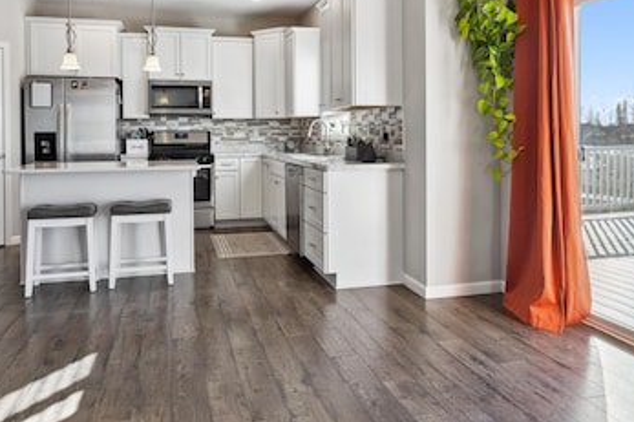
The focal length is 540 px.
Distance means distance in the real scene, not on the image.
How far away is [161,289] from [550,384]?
261 cm

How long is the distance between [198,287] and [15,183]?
2.79 metres

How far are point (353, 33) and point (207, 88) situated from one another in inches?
118

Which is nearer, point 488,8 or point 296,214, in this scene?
point 488,8

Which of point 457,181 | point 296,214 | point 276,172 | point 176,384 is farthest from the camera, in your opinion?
point 276,172

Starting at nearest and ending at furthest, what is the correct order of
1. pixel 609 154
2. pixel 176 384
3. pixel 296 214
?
1. pixel 176 384
2. pixel 609 154
3. pixel 296 214

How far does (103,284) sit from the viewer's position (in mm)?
4098

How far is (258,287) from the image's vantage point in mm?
4034

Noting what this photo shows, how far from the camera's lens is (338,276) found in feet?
13.0

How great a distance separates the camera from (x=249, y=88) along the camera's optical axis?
6.53 meters

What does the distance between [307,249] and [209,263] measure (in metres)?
0.91

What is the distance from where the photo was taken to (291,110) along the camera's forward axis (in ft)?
21.0

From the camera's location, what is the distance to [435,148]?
358 centimetres

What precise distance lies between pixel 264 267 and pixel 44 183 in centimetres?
184

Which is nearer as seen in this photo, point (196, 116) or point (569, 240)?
point (569, 240)

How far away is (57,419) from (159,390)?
41 cm

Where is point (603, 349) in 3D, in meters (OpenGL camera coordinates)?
(1.48, -0.70, -2.90)

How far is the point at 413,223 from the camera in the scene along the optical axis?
388 centimetres

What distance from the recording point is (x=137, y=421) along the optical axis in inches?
86.7

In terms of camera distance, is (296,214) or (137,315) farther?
(296,214)

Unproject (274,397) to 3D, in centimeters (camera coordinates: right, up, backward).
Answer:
(-18, -78, -240)

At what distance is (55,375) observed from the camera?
2589mm

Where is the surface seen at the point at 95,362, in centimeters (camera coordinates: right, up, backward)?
(-109, -73, -273)
